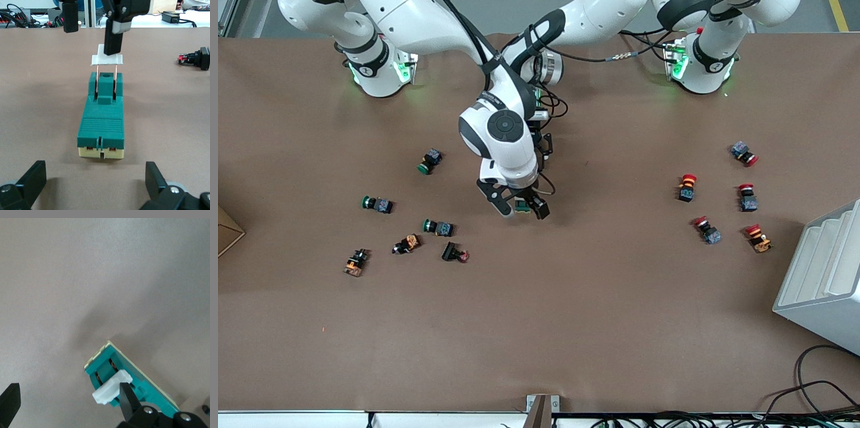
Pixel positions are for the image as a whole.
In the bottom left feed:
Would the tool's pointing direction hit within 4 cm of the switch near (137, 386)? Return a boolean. False
